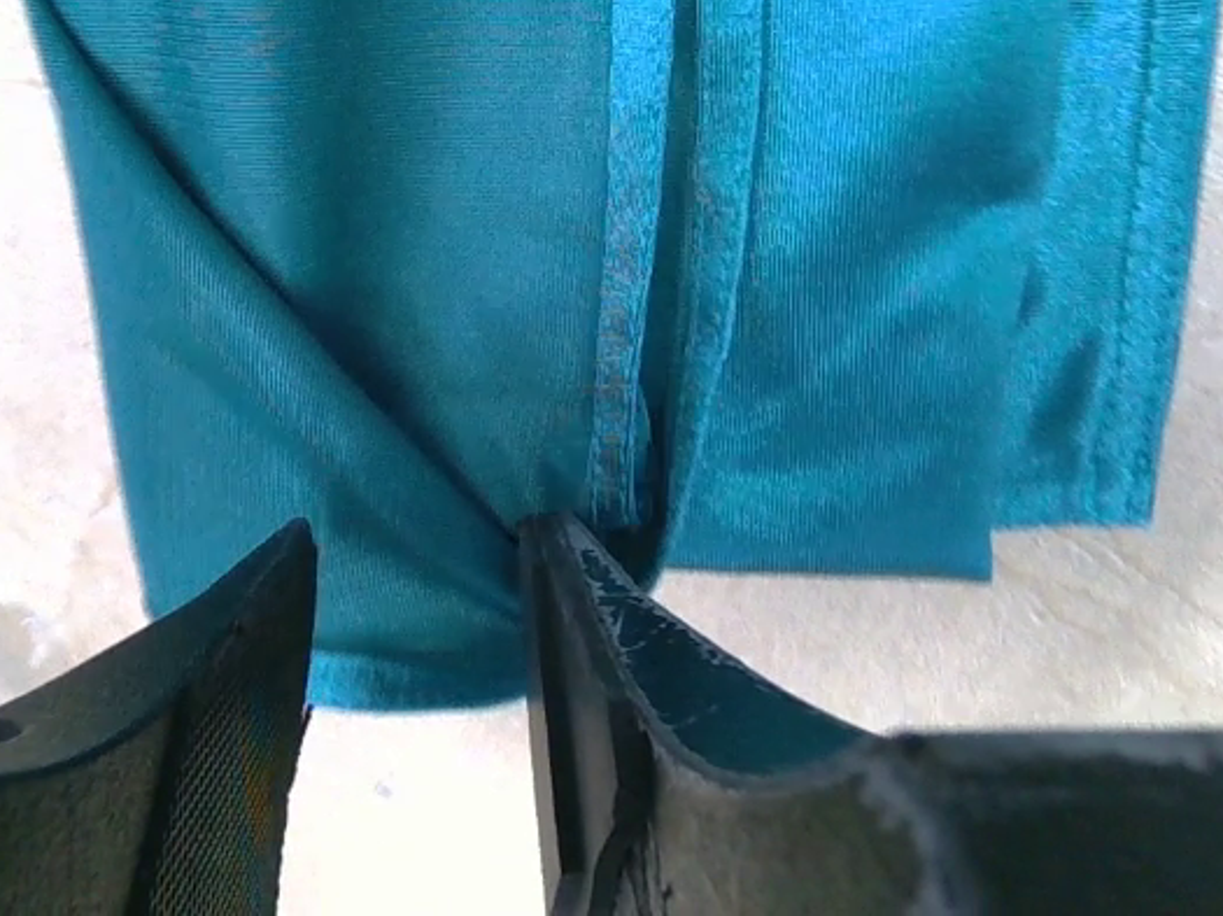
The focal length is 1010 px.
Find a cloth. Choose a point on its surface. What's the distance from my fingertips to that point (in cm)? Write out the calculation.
Where the fingertips would meet: pixel (432, 535), depth ≈ 14.8 cm
Cloth: pixel (632, 122), depth ≈ 13.3 cm
Ahead = object depth - fingertip depth = 13.3 - 14.8 = -1.5 cm
Right of the fingertips ≈ 2.7 cm
Down from the fingertips ≈ -5.7 cm
Straight-line distance = sqrt(ahead^2 + right^2 + down^2) = sqrt((-1.5)^2 + 2.7^2 + (-5.7)^2) = 6.5 cm
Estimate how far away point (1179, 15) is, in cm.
11.8
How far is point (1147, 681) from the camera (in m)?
0.16
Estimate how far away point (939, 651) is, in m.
0.16
